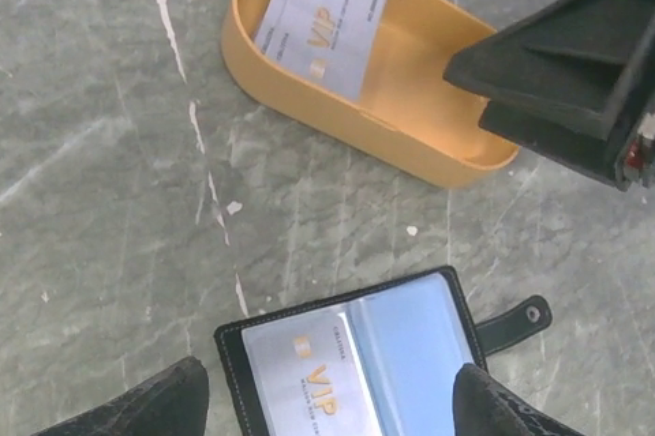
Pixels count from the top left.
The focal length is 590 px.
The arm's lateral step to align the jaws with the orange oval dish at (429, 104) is five centimetres right.
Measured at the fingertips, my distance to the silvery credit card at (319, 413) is seventeen centimetres.
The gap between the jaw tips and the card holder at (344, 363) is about eighteen centimetres.
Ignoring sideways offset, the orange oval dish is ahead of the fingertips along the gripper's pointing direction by twenty-seven centimetres.
